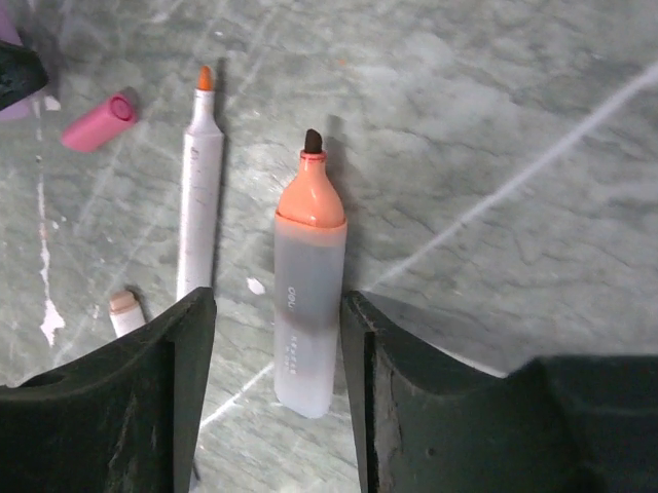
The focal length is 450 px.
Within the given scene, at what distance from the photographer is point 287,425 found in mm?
194

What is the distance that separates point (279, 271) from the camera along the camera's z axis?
14.3cm

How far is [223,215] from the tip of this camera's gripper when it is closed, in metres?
0.04

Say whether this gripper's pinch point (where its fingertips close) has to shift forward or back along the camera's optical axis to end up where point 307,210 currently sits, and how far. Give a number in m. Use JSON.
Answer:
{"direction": "back", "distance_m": 0.019}

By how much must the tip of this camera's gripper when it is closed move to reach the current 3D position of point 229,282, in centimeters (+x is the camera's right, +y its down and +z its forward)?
(-2.2, -0.4, 2.4)

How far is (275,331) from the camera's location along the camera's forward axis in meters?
0.16

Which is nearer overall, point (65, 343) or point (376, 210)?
point (376, 210)

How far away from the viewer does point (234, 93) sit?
0.455 feet

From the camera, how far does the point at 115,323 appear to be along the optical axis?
194 millimetres

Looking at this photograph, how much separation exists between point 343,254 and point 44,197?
0.498ft

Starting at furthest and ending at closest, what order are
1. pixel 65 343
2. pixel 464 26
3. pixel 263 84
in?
pixel 65 343 > pixel 263 84 > pixel 464 26

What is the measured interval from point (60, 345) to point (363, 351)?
0.731 feet

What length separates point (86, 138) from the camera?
160mm

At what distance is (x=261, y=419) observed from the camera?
0.653 feet

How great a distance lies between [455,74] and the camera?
0.372 feet

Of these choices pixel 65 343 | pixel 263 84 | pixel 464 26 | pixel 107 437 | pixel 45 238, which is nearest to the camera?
pixel 107 437

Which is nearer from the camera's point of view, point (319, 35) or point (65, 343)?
point (319, 35)

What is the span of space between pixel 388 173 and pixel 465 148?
22 millimetres

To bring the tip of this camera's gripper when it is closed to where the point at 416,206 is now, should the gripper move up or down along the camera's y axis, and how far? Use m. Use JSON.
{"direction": "up", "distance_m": 0.029}

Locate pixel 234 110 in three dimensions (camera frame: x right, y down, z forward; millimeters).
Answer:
(-30, -44, 141)

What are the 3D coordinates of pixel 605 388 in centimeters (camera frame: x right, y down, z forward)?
(2.1, 1.1, 3.5)

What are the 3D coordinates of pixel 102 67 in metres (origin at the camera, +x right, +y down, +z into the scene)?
(-0.082, -0.065, 0.155)

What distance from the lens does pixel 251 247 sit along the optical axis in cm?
16.1

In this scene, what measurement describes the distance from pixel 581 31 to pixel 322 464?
0.592 feet

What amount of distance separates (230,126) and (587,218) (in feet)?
0.35

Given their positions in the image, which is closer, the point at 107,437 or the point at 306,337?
the point at 107,437

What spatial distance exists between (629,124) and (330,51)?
0.07m
